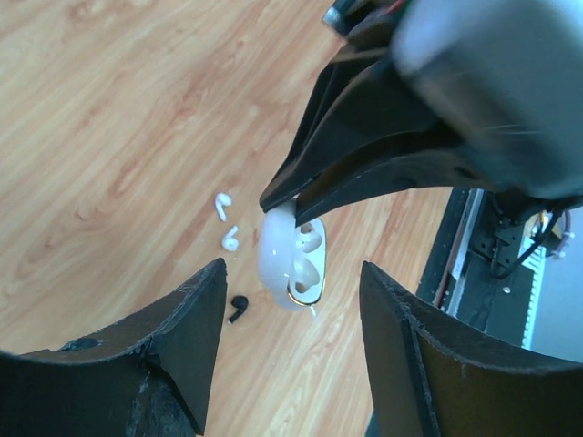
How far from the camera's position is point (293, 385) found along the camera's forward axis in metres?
0.404

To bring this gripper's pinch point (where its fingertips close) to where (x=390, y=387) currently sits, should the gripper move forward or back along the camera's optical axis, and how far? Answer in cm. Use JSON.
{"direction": "back", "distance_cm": 4.8}

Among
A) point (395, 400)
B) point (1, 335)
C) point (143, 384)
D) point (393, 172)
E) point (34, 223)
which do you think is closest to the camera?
point (143, 384)

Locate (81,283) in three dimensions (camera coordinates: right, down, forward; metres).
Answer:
(-0.207, 0.064, 0.389)

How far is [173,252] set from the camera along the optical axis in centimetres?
42.4

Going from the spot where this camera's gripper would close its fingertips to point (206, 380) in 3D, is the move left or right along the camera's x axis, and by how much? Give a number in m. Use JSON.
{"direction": "left", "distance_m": 0.025}

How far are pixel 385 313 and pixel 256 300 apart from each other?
0.334m

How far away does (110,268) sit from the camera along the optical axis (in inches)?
15.81

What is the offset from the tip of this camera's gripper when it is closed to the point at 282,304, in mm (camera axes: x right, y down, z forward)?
(-5, 25, 52)

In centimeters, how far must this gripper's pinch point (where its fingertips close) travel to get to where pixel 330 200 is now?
4.2

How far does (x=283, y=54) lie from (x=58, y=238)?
1.279ft

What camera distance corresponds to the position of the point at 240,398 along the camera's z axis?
15.19 inches

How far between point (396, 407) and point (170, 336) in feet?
0.185

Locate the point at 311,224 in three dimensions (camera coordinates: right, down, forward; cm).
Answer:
(1.1, 0.3, 21.9)

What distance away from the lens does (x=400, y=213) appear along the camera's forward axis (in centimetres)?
52.5

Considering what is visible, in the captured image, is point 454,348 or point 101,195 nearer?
point 454,348

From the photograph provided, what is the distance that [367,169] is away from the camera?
5.97 inches

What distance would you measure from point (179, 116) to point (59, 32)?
185 mm

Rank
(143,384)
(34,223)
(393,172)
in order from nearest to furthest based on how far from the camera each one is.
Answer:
(143,384) → (393,172) → (34,223)

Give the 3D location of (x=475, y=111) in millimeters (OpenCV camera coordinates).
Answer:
(45, -26, 95)

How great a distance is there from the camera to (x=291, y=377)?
406 millimetres

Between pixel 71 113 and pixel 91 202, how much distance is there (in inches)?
4.61

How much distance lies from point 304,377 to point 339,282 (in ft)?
0.371

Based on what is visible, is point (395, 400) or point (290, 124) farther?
point (290, 124)

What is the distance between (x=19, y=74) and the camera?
0.457m

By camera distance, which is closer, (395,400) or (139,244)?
(395,400)

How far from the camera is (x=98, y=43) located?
50.3 cm
